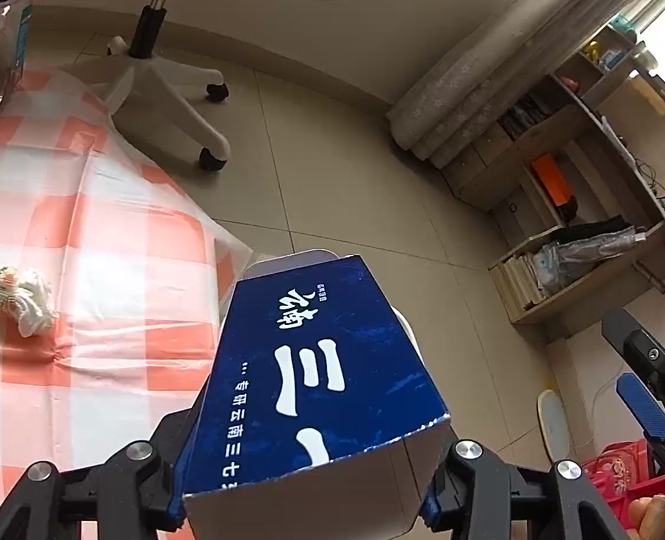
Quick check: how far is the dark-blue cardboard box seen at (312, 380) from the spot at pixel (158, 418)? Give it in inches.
7.2 inches
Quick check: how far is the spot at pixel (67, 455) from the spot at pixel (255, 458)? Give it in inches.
7.6 inches
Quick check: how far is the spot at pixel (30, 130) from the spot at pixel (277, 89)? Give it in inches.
39.8 inches
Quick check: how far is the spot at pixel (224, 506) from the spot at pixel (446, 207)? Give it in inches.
56.0 inches
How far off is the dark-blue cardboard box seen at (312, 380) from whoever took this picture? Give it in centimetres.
8.3 centimetres
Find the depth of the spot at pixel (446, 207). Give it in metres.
1.363 metres
